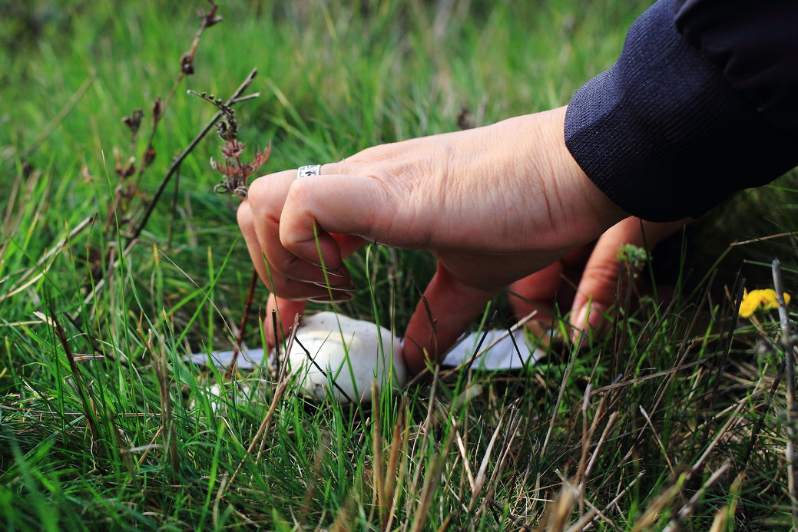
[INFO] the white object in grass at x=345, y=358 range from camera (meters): 0.334
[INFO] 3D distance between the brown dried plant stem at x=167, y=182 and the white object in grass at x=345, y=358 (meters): 0.118
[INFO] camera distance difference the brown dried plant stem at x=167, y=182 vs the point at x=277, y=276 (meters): 0.056
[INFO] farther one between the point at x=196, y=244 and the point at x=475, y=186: point at x=196, y=244
